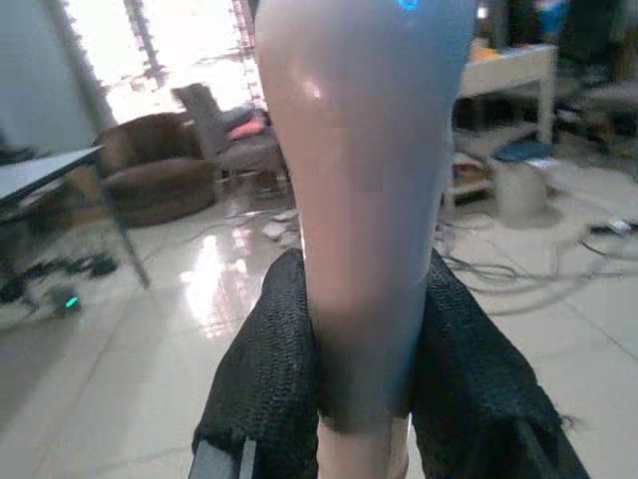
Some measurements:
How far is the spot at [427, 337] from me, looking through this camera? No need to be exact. 3 in
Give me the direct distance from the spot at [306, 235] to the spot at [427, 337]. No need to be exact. 1 in
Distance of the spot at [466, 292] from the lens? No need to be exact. 3 in
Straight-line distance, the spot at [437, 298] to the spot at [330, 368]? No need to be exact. 1 in
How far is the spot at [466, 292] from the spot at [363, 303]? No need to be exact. 1 in
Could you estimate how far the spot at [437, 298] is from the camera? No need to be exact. 3 in
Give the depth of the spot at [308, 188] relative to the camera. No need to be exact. 2 in
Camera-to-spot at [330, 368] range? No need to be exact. 3 in
